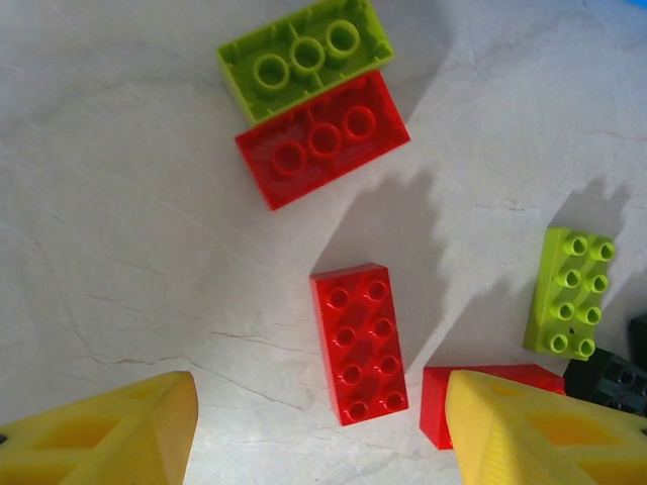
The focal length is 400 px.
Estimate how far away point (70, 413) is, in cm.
7.0
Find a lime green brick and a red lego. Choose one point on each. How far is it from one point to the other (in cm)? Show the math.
Lime green brick: pixel (304, 55), depth ≈ 15.8 cm
Red lego: pixel (356, 312), depth ≈ 16.4 cm
Offset in the image plane ≈ 10.6 cm
Depth offset = 16.4 - 15.8 = 0.6 cm
Distance = √(offset in the image plane² + depth offset²) = √(10.6² + 0.6²) = 10.6 cm
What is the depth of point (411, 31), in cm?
18.2
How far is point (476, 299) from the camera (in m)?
0.196
